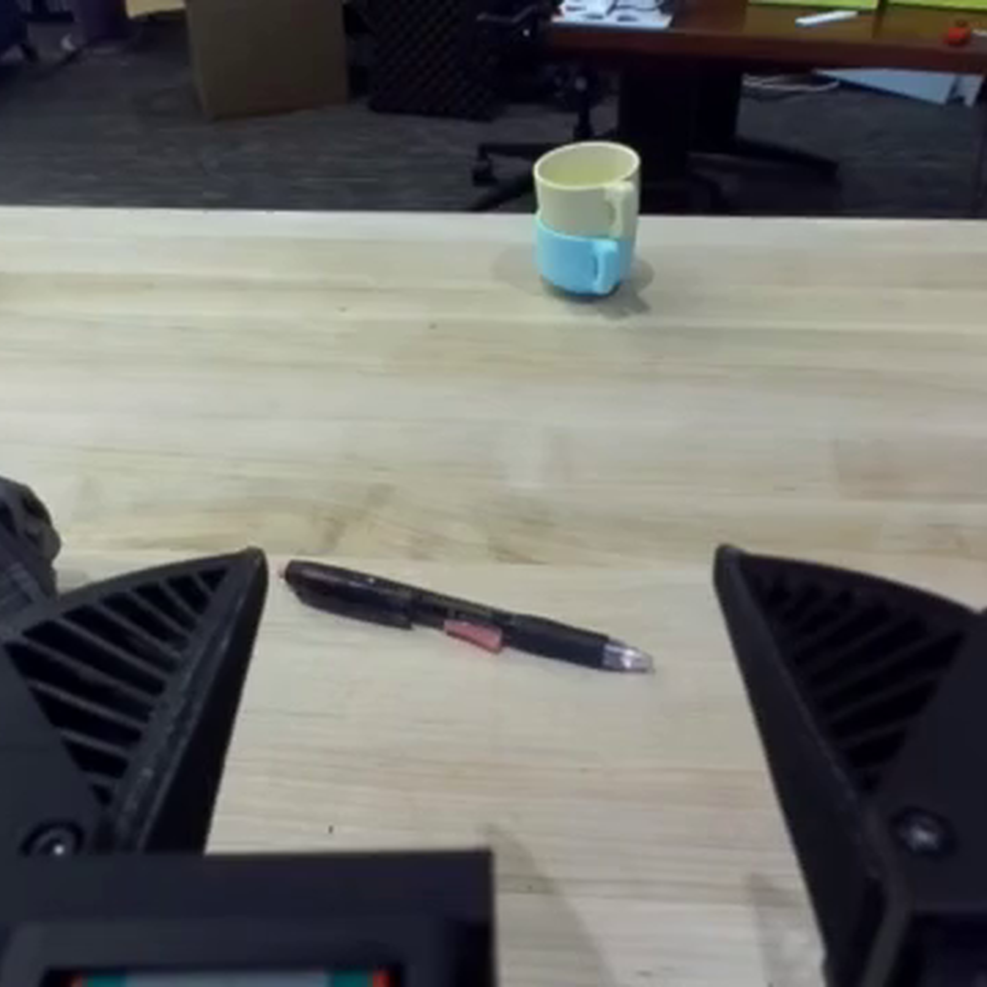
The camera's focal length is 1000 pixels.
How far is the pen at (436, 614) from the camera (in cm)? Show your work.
True size ≈ 14.2 cm
Edge pixels: (285, 578), (650, 665)
Size in pixels = √((650 − 285)² + (665 − 578)²) = 375 px
Distance from the camera = focal length × true size ÷ size in pixels = 1000 × 14.2 ÷ 375 = 37.9 cm
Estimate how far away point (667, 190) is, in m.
1.640
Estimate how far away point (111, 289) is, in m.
0.575
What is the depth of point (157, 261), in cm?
59.7
